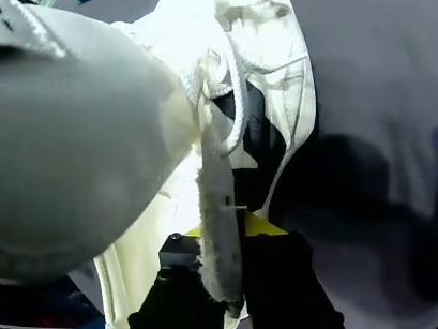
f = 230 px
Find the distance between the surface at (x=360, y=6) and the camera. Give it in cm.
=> 13.2
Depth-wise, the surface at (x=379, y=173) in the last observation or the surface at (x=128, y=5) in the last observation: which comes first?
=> surface at (x=379, y=173) in the last observation
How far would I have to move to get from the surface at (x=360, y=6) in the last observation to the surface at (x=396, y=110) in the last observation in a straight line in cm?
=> 9.8
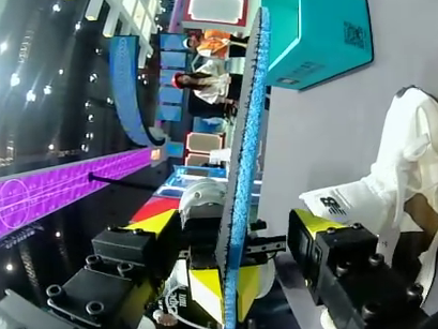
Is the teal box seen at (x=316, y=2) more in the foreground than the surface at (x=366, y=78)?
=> yes
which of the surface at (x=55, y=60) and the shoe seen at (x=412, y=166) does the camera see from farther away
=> surface at (x=55, y=60)
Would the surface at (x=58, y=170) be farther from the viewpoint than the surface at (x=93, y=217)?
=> no
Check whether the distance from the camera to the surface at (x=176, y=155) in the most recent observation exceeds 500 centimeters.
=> yes
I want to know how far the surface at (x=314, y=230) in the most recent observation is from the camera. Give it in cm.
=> 8.7
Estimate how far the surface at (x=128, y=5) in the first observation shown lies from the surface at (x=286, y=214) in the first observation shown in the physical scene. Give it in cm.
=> 36.3
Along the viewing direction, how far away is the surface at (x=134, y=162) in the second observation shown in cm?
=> 780.6
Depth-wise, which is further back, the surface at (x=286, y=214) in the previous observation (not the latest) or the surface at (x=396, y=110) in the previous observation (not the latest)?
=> surface at (x=286, y=214) in the previous observation (not the latest)
